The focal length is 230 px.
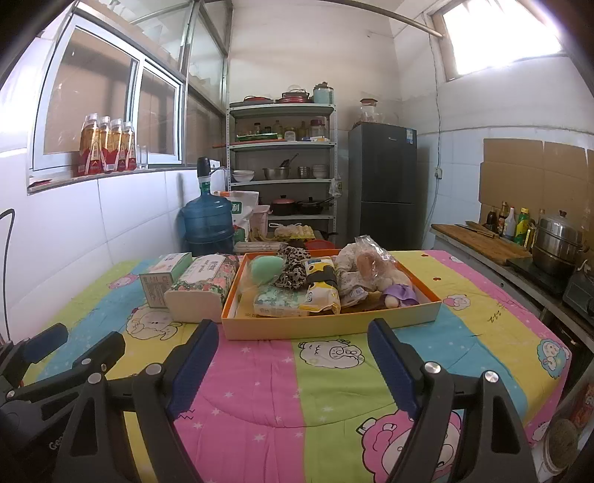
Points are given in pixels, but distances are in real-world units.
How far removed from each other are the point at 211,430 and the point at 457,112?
223.0cm

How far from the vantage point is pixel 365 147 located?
1.721 meters

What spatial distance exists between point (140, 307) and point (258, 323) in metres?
0.241

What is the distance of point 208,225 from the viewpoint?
1058mm

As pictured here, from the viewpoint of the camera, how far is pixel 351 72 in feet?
6.108

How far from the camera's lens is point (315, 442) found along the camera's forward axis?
0.144 meters

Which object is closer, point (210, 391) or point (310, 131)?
point (210, 391)

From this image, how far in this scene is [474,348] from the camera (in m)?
0.213

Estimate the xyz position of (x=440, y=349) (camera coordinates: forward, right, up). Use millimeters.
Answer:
(228, 183, -112)

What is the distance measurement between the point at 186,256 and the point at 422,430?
0.403 m

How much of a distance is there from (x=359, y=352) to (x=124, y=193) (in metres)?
0.802

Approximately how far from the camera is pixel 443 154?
155.3cm

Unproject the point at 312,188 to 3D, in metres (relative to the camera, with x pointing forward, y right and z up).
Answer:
(2.314, 0.184, 0.746)

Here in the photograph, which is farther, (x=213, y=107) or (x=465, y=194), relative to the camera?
(x=213, y=107)

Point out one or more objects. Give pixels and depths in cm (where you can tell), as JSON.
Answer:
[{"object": "green sponge", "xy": [264, 270], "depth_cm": 34.3}, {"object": "purple-dressed doll", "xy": [399, 294], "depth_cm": 29.2}, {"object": "bagged plush", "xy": [368, 266], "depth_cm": 29.8}, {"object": "blue water jug", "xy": [208, 225]}, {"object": "steel pot", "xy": [557, 238]}, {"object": "green-white carton", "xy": [163, 279], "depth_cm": 31.2}]

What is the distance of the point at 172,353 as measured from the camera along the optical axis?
79mm

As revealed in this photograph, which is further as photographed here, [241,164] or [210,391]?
[241,164]

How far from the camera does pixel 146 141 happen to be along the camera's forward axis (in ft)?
2.852
